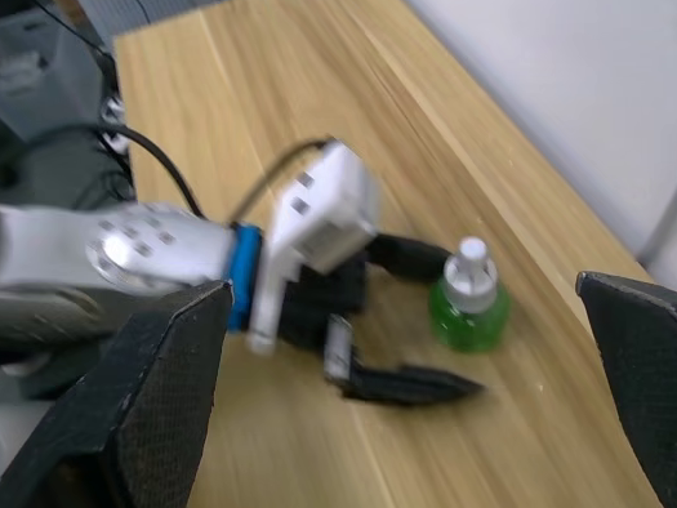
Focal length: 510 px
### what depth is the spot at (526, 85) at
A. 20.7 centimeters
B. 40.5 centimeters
B

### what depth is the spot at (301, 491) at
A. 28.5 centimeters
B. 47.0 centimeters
A

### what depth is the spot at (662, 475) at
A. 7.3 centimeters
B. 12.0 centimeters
A

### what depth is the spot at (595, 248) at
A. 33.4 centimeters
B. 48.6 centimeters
A

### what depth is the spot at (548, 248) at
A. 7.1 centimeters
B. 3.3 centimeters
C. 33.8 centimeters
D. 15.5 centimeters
C

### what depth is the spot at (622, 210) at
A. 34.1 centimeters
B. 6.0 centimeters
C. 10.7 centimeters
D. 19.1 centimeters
A

